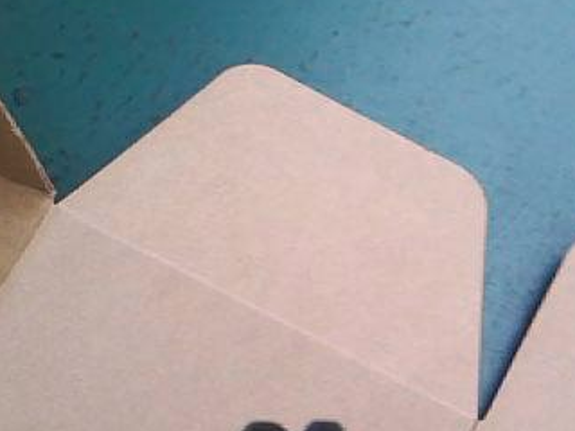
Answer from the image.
**Question:** Does the gap between the lens and the point at (227, 232) exceed 50 cm? Write 1 for yes and 0 for no.
**Answer:** 0

**Question:** What's the depth of the point at (299, 263) in this frame in cm?
**Answer:** 35.9 cm

**Question:** Estimate the camera's range to the point at (322, 72). Use cm.
**Answer:** 39.2 cm

**Question:** How far is the point at (299, 263) from the point at (58, 56) in cm?
**Answer:** 13.8 cm

**Question:** What's the z-distance of the point at (176, 200) from the camera in cm?
**Answer:** 36.5 cm

**Question:** Depth estimate for the point at (58, 56), please. Use cm.
**Answer:** 38.6 cm

**Question:** What distance separates the point at (471, 149) from the camera in cm?
**Answer:** 38.3 cm

